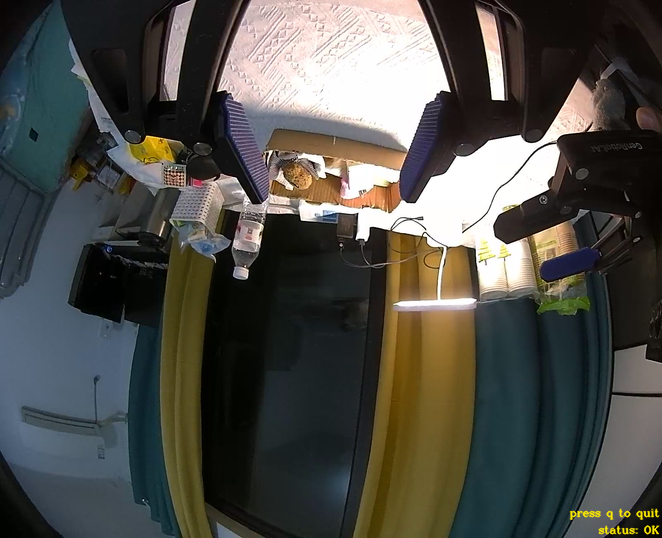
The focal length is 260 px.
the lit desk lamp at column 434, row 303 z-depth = 42.9 centimeters
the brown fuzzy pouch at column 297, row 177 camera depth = 41.7 centimeters
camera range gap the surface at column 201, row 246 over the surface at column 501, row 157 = 18.0 centimeters
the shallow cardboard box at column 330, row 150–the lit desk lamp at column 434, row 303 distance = 32.1 centimeters
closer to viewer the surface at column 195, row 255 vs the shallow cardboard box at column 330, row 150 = the shallow cardboard box at column 330, row 150
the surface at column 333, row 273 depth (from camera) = 105.5 centimeters
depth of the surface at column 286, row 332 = 100.5 centimeters
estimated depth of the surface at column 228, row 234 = 115.5 centimeters
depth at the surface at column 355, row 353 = 92.5 centimeters
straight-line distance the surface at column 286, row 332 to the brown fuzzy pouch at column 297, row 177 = 73.6 centimeters
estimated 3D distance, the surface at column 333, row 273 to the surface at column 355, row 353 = 33.7 centimeters
